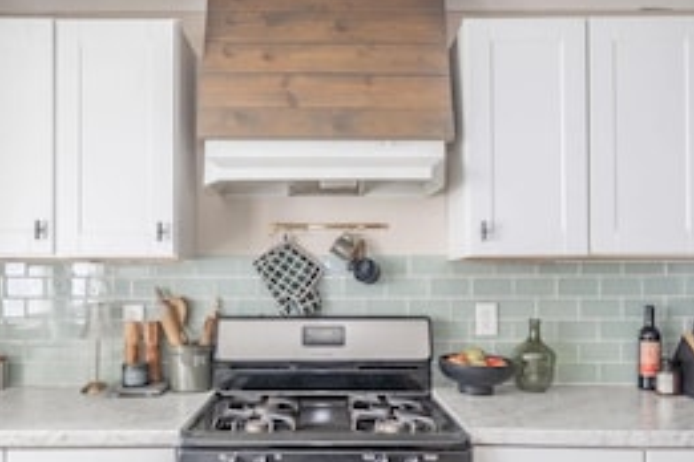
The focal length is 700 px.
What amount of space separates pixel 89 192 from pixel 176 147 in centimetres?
32

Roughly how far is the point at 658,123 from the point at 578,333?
0.78 m

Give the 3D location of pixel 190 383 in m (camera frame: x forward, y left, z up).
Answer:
(2.41, 0.56, -0.55)

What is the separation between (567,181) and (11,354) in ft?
6.81

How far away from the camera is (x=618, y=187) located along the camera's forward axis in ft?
7.90

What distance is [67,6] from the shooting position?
8.52 feet

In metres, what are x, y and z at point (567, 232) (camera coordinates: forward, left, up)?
(2.38, -0.71, -0.02)

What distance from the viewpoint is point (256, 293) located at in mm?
2599

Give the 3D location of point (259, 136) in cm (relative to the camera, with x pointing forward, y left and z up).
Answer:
(220, 28, 28)

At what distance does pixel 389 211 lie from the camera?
2.67 metres

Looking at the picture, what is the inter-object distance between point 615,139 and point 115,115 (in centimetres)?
164

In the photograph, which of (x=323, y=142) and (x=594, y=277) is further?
(x=594, y=277)

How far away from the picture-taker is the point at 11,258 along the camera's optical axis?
2244 millimetres

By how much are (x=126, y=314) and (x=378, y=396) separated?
38.6 inches

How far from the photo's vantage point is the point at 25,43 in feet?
7.51

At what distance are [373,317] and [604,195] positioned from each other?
0.88m

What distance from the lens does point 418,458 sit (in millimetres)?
1834

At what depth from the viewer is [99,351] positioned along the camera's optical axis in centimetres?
250

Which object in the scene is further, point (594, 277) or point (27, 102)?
point (594, 277)

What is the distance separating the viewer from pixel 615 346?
2.68 m
